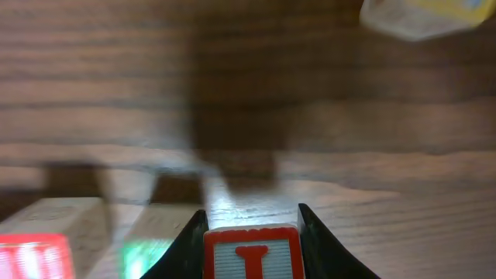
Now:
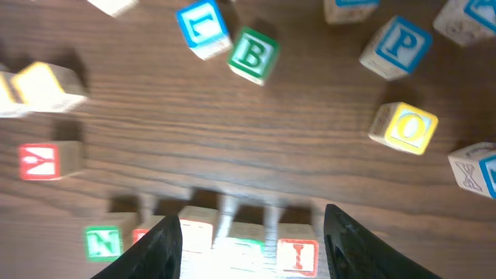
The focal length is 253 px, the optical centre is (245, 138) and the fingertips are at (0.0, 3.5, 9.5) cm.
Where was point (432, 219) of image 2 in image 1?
[470, 157]
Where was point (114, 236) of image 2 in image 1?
out of view
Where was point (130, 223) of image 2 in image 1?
out of view
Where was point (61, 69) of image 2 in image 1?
out of view
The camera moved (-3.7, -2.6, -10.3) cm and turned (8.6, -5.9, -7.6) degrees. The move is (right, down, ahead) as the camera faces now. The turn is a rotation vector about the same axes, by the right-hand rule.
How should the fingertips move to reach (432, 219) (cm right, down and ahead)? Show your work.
Match in image 1: (470, 157)
Lens distortion: small
With the camera's turn undone = (470, 157) rotated by (-8.6, 5.9, 7.6) degrees = (523, 236)
Parallax in x = 523 - 432 = 91 px
Pixels from centre = 523 - 245 = 278 px
Depth = (focal length · move right - pixels from centre · move ahead) / parallax = (253 · (-3.7) - 278 · (-10.3)) / 91 = (-936.1 - (-2863.4)) / 91 = 1927.3 / 91 = 21.2 cm
Right of the camera ≈ 15.9 cm
Down from the camera ≈ 6.9 cm
Offset = (right, down, depth) - fingertips = (15.9, 6.9, 21.2) - (0.0, 3.5, 9.5) = (15.9, 3.4, 11.7) cm
Between the fingers? no
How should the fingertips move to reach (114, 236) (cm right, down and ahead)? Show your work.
Match in image 1: out of view, so can't triangulate
Depth ≈ 20.3 cm
Right of the camera ≈ -10.7 cm
Down from the camera ≈ 8.0 cm
Offset = (right, down, depth) - fingertips = (-10.7, 8.0, 20.3) - (0.0, 3.5, 9.5) = (-10.7, 4.5, 10.8) cm
Between the fingers? no
